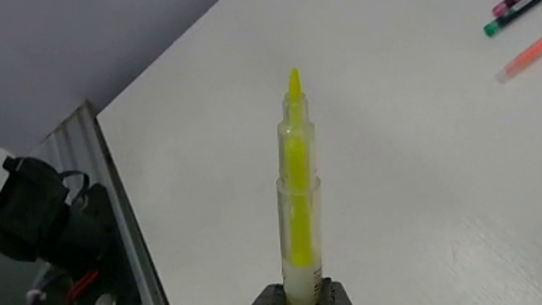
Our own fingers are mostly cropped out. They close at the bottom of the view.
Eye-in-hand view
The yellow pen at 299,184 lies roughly 3.8 centimeters from the fingertips.
